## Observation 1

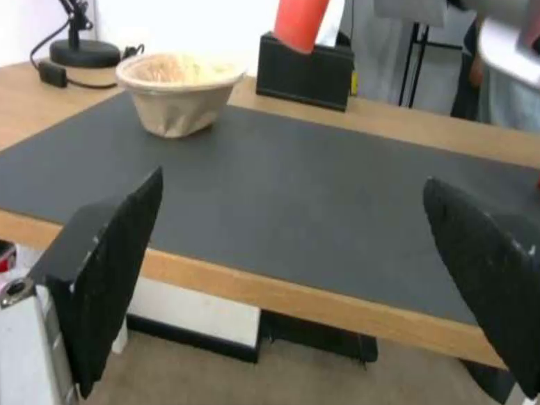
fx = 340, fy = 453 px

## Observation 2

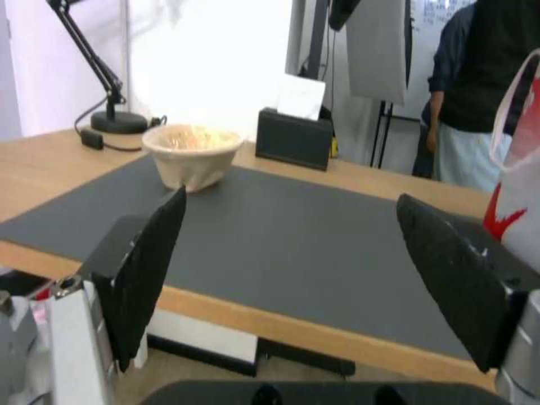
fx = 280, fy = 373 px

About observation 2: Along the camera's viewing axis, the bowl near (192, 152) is 0.4 metres out.
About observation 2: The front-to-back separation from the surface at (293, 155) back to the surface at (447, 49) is 1.0 metres.
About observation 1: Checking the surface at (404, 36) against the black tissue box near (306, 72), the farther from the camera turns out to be the surface at (404, 36).
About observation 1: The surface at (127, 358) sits 1.2 metres from the camera.
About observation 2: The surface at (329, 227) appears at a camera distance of 0.5 metres.
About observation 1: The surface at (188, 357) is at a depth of 1.2 metres.
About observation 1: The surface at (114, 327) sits 0.1 metres from the camera.
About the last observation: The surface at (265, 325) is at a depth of 0.3 metres.
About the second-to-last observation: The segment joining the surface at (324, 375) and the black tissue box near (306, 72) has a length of 0.9 metres.
